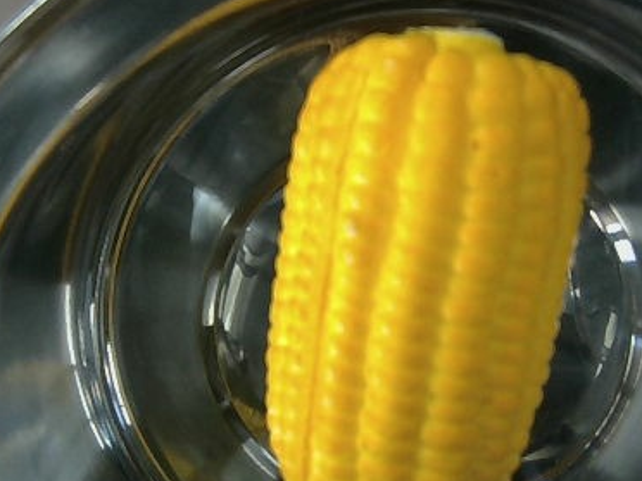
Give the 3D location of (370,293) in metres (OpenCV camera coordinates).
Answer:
(0.008, 0.009, 0.128)

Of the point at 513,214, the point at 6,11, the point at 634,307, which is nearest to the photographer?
the point at 513,214

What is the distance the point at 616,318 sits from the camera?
0.24m

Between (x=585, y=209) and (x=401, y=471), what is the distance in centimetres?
12.7

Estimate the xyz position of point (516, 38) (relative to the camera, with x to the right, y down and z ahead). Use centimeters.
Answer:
(4.4, -4.6, 18.0)

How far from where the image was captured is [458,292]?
0.410ft

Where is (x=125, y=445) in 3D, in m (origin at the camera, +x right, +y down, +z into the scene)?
(-0.057, 0.059, 0.231)

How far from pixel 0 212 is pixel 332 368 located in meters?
0.07

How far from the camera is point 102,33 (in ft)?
0.46

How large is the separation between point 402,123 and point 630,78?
9.1 centimetres

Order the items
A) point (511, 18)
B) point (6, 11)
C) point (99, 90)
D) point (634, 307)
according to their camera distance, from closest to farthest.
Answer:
point (99, 90)
point (511, 18)
point (634, 307)
point (6, 11)

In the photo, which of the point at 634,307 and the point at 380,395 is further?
the point at 634,307

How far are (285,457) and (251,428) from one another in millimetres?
118

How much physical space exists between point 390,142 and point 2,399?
114 mm

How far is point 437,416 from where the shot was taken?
12.9cm

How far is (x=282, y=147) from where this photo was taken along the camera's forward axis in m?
0.21

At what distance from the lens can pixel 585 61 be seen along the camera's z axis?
0.19 m

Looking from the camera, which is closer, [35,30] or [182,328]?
[35,30]

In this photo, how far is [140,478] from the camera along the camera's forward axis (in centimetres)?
23.3

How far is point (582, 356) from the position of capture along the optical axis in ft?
0.81

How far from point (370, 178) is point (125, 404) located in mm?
136

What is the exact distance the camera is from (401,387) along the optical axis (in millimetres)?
128

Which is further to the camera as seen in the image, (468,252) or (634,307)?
(634,307)
